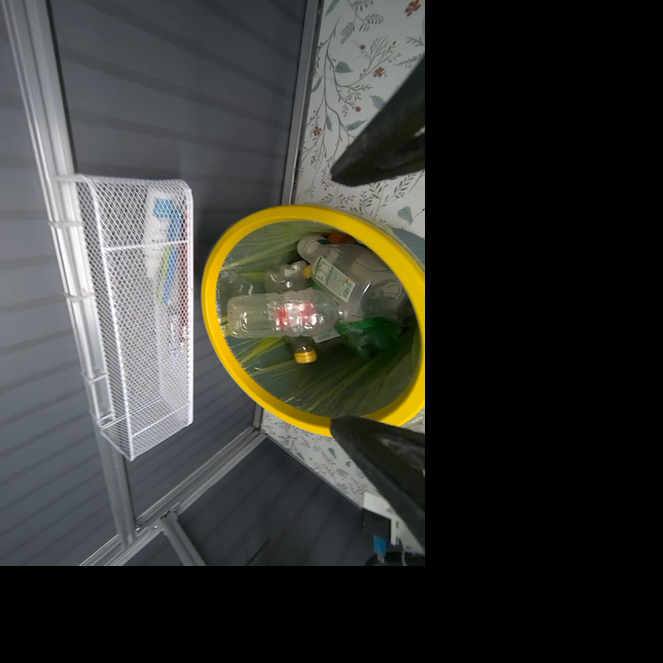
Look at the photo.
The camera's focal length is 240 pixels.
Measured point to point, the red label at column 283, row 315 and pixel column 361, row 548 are 70.5 centimeters apart.
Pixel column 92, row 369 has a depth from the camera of 36.5 centimeters.
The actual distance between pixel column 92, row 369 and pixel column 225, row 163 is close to 42.7 centimeters.
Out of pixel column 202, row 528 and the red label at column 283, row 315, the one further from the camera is pixel column 202, row 528.
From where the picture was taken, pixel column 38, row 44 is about 25.8 centimeters away.
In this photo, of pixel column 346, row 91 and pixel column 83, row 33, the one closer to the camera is pixel column 83, row 33.
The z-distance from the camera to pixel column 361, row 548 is 56.2 centimeters.
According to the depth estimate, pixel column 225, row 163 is 47.0 centimeters from the camera.
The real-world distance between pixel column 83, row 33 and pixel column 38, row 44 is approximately 6.0 centimeters.
